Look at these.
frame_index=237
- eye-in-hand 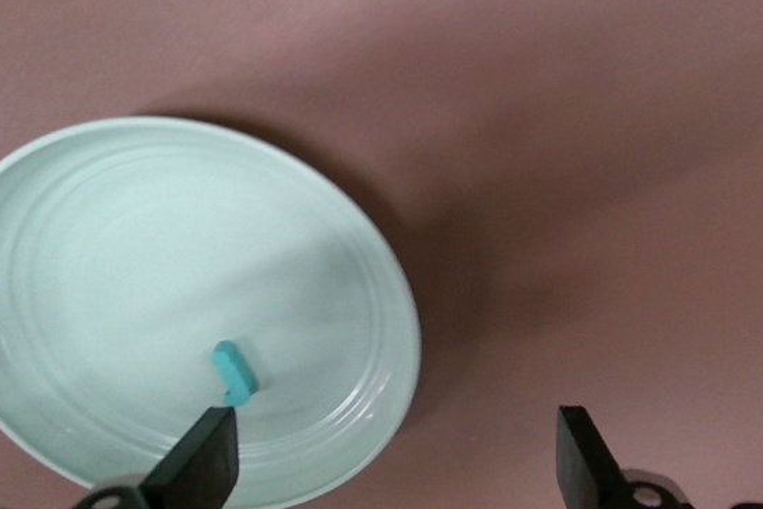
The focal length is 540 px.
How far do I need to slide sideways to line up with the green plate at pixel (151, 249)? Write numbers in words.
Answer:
Left eleven centimetres
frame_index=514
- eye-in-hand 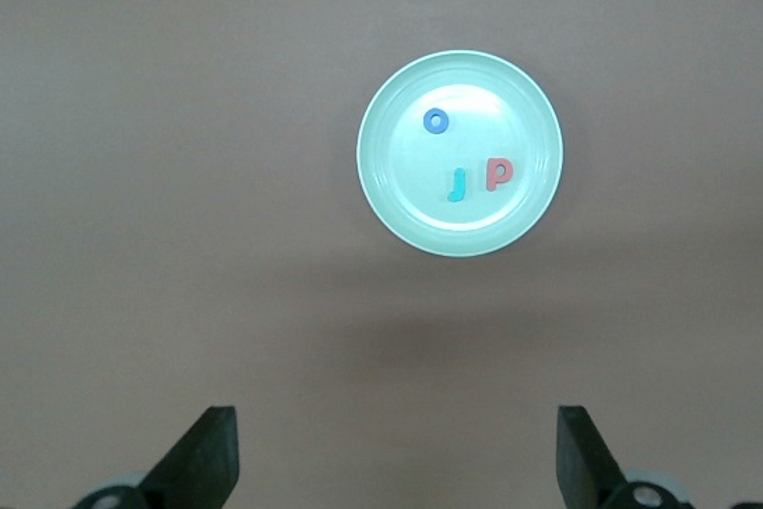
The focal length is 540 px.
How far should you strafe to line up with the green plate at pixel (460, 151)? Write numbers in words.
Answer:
Right four centimetres
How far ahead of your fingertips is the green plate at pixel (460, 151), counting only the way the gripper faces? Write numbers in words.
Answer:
Thirty-nine centimetres
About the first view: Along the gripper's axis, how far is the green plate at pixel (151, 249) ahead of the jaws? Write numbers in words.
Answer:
Seven centimetres
